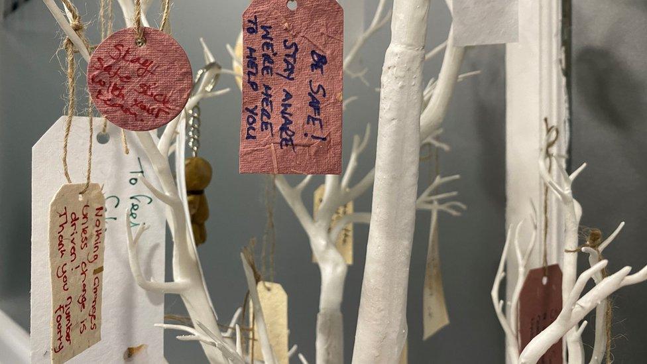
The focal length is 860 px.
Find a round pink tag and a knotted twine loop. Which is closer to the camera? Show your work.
Round pink tag: at (139, 79), depth ≈ 39.4 cm
Knotted twine loop: at (550, 168), depth ≈ 54.2 cm
Depths: 39.4 < 54.2
Answer: round pink tag
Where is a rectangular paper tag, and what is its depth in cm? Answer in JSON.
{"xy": [116, 272], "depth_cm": 45.1}
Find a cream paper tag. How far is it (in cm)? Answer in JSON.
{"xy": [75, 269], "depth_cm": 42.0}
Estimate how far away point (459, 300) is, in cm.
71.8
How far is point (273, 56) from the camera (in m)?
0.40
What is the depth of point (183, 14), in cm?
68.1
